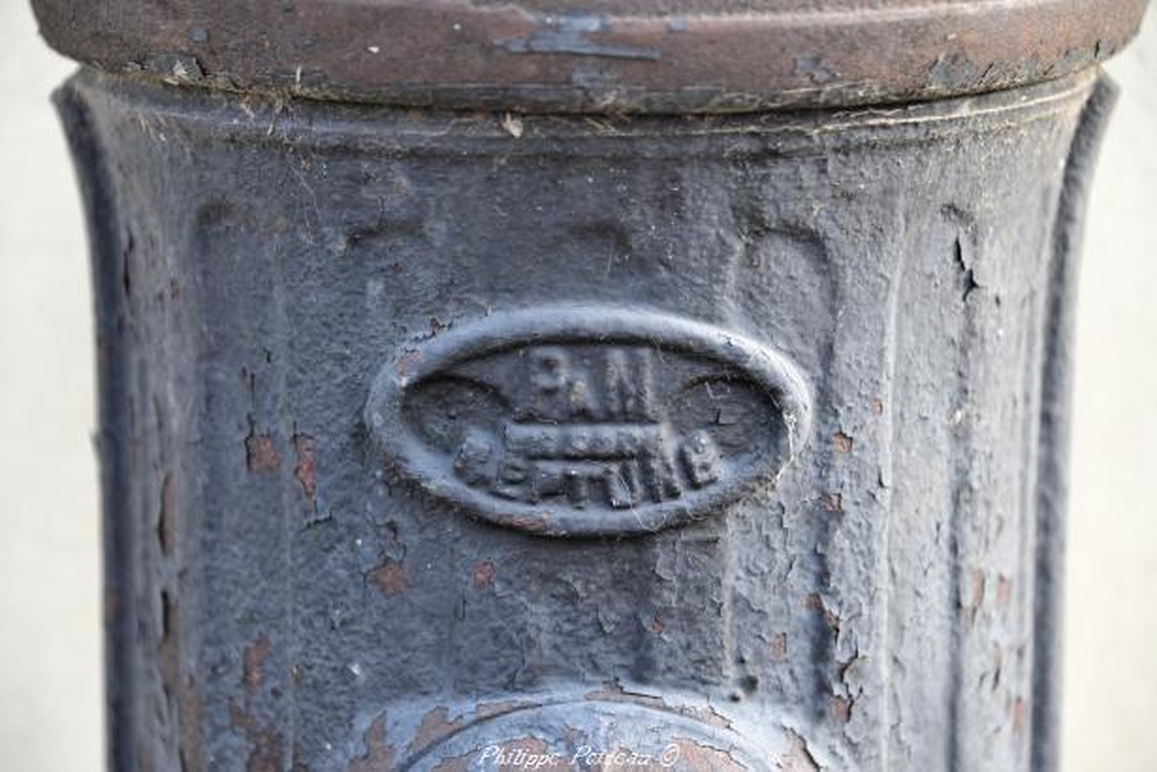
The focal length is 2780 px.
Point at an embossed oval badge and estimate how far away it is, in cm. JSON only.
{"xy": [589, 417], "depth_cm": 69.3}
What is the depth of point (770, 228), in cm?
69.3
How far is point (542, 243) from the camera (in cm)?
68.7
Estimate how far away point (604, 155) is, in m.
0.676
